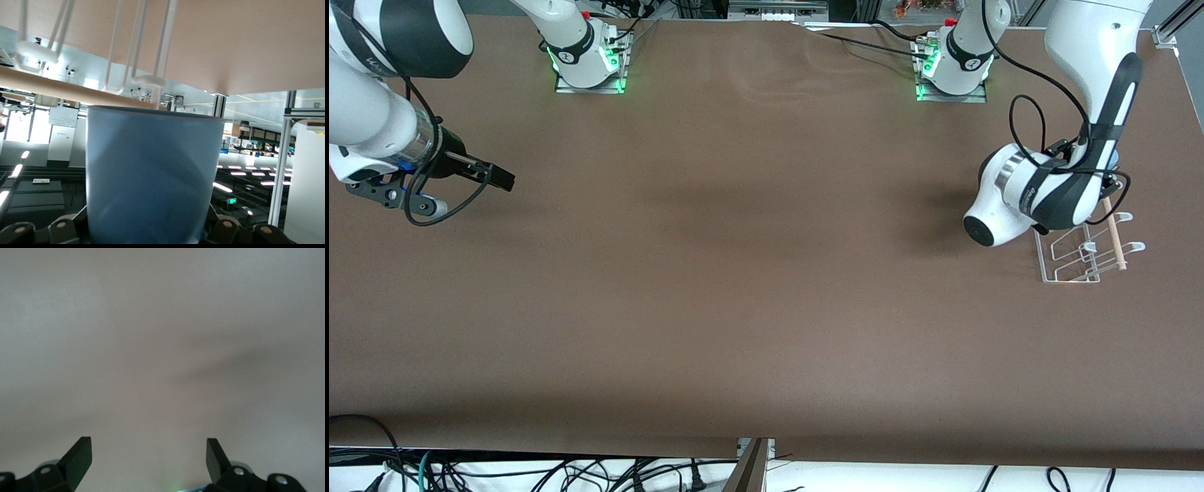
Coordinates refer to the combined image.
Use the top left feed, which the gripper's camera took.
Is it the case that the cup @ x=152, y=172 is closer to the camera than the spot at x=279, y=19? Yes.
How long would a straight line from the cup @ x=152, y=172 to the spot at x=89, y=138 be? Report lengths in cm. ~4 centimetres.
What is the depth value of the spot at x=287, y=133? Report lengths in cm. ~117 centimetres.
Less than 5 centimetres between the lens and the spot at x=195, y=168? No.
